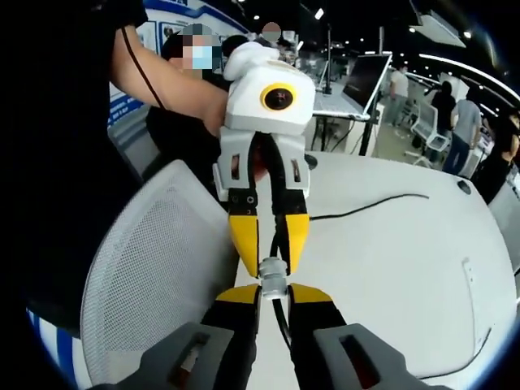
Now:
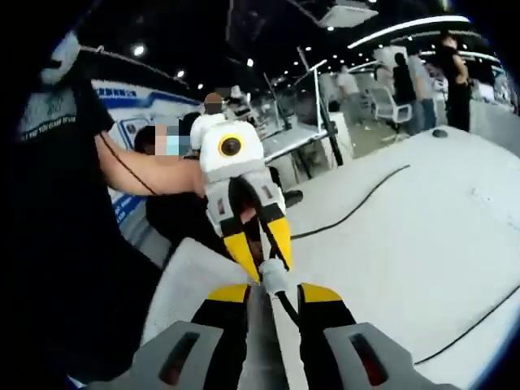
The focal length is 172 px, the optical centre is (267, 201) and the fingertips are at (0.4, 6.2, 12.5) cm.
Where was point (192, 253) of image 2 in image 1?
[178, 178]
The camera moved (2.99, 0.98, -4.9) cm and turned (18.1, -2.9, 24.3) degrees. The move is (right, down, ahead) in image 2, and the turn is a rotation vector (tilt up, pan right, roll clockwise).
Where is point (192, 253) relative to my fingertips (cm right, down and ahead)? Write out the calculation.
Same point in image 1: (178, 178)
Lens distortion: too large to triangulate
Depth by eye ≈ 32.5 cm
Right of the camera ≈ -15.8 cm
Down from the camera ≈ 10.8 cm
From the fingertips = (right, down, depth) − fingertips = (-15.8, 10.8, 32.5) − (0.4, 6.2, 12.5) = (-16.2, 4.6, 20.0) cm
Between the fingers? no
